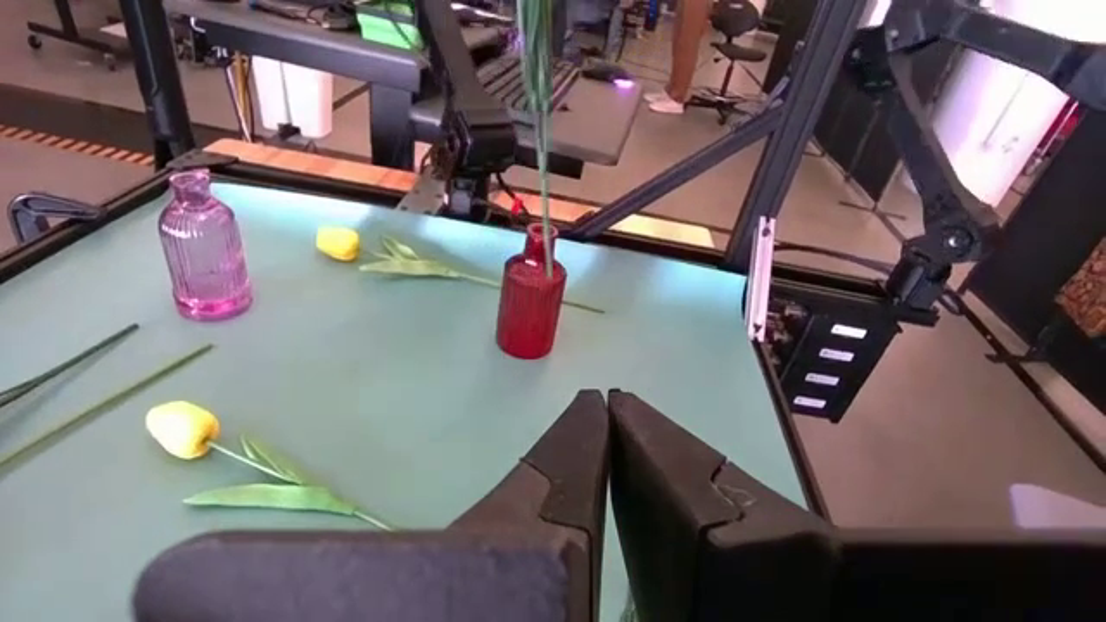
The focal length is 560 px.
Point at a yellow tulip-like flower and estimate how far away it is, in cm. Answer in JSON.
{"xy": [182, 425], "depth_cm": 38.0}
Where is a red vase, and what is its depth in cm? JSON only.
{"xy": [531, 292], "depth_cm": 50.8}
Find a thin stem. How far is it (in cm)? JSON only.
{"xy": [121, 396], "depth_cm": 42.4}
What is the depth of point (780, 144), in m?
0.619
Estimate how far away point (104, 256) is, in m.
0.555
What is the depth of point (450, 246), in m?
0.672
